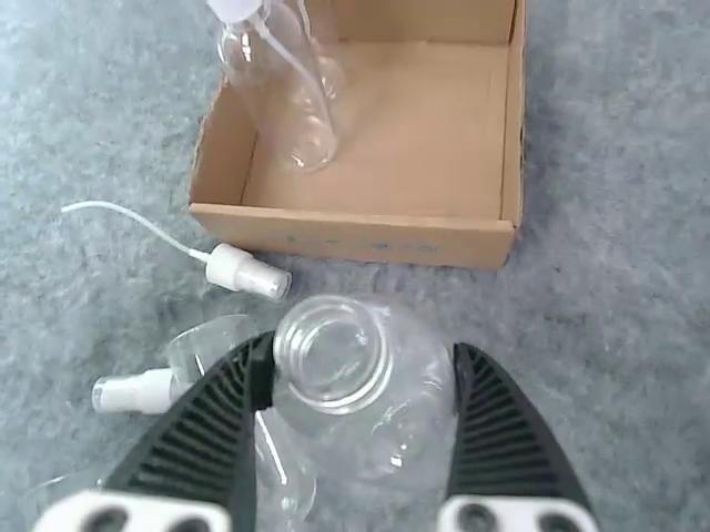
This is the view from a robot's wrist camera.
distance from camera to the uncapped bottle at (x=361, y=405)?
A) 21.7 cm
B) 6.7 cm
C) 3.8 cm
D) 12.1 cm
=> D) 12.1 cm
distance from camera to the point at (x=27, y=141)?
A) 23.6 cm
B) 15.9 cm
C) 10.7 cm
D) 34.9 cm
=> D) 34.9 cm
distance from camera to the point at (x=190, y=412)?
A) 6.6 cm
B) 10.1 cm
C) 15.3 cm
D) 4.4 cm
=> B) 10.1 cm
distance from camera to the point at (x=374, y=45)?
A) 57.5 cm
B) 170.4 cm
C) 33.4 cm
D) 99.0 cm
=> C) 33.4 cm
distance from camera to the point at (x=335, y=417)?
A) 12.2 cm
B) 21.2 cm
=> A) 12.2 cm
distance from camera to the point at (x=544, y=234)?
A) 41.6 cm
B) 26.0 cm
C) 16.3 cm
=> B) 26.0 cm
